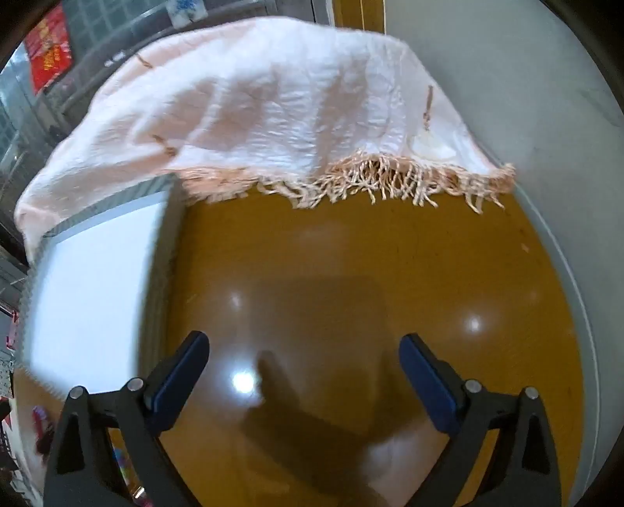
larger camera distance the surface at 155,250 or the surface at 391,160	The surface at 391,160.
distance camera to the surface at 402,109	168 millimetres.
nearest pick (the surface at 408,81, the surface at 206,419)	The surface at 206,419.
the surface at 110,380 range from camera	122 millimetres.
lens-to-surface at 411,422 distance	95 millimetres.
